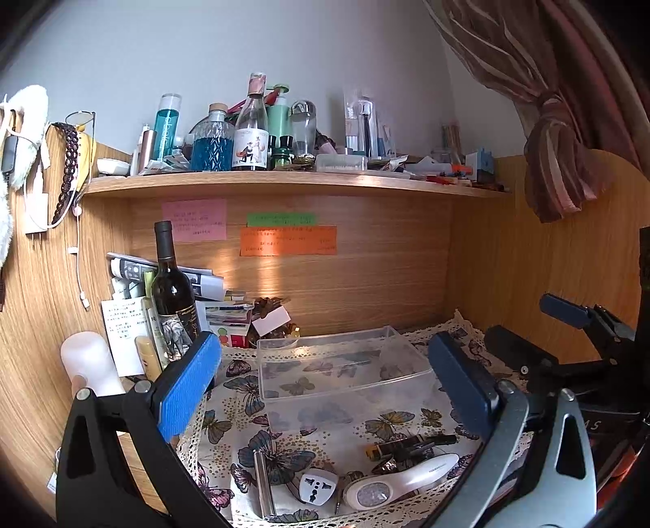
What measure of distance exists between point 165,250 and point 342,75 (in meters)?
0.542

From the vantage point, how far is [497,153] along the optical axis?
43.9 cm

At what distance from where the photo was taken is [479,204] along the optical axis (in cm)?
48.4

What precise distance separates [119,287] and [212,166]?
28.9 cm

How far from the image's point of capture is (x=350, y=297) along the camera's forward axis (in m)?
0.578

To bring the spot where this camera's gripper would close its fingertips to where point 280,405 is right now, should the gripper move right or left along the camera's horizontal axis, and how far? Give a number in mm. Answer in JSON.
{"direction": "left", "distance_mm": 55}

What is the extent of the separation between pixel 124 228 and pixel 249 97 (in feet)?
1.190

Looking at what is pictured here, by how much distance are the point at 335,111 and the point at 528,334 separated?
24.53 inches

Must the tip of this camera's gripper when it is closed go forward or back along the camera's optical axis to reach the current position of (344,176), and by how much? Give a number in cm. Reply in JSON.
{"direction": "forward", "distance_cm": 17.2}

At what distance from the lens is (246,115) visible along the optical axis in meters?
0.301

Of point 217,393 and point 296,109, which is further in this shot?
point 296,109

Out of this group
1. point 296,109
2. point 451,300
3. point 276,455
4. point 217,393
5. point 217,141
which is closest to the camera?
point 276,455

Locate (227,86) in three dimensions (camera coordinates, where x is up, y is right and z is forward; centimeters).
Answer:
(39.8, -22.1, 42.9)

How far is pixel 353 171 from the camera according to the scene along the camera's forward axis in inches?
11.62

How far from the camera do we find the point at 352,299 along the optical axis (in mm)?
580

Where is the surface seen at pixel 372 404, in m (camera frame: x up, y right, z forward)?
(-0.202, 0.067, 0.309)

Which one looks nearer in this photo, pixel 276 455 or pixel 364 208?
pixel 276 455

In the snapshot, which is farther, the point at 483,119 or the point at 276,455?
the point at 483,119

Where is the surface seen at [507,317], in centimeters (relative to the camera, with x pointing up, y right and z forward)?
(-11.3, 37.5, 40.6)

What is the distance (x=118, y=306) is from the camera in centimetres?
30.2

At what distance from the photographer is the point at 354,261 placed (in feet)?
1.847

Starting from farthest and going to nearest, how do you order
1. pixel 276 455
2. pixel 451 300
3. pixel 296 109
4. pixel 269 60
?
pixel 451 300 → pixel 269 60 → pixel 296 109 → pixel 276 455

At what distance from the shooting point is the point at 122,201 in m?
0.368

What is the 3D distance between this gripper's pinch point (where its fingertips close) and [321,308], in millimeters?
441

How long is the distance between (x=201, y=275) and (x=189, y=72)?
0.484 metres

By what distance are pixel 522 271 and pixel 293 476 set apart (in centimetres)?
50.3

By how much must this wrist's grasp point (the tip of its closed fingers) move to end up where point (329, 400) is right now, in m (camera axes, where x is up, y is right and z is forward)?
(-0.141, 0.005, 0.153)
